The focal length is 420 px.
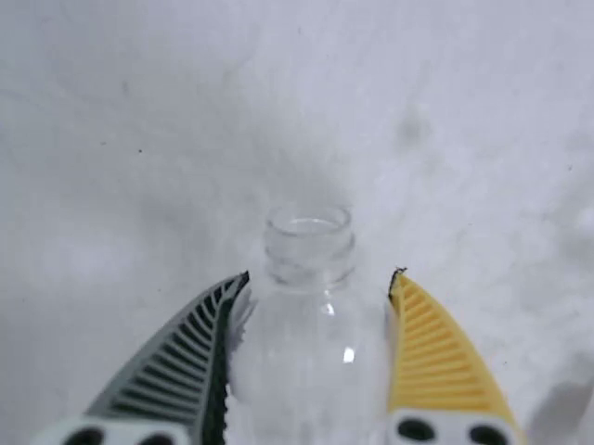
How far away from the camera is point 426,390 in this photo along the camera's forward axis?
3.98 inches

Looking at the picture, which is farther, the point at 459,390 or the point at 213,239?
the point at 213,239

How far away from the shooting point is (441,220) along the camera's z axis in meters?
0.148

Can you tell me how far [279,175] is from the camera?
0.143 m

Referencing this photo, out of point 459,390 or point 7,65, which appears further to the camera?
point 7,65

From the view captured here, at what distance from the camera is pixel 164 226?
0.143 meters

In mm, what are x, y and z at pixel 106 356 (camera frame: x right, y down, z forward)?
(-67, 47, 148)

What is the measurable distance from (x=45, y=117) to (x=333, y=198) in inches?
3.87

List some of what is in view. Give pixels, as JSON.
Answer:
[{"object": "clear open-necked bottle", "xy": [311, 362]}]

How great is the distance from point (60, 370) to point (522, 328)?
0.167 metres

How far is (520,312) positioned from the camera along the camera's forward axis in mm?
154

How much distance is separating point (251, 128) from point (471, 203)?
0.081m

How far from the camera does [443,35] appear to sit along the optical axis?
0.461 ft

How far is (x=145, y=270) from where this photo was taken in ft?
0.476

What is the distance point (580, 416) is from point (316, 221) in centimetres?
12.9

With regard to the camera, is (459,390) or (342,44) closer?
(459,390)

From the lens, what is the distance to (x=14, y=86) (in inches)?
5.32

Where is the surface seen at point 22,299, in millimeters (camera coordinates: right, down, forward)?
(-94, 26, 144)
